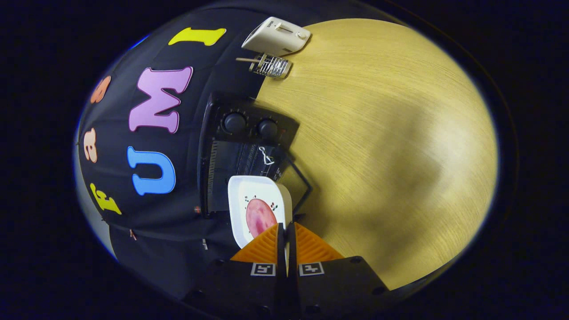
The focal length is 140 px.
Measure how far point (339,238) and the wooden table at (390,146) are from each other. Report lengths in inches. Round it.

7

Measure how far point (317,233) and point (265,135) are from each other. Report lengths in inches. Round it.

9

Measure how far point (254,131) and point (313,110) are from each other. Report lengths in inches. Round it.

5

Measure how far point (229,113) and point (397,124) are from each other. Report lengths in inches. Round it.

10

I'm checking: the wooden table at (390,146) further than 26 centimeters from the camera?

no

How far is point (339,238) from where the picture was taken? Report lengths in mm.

203

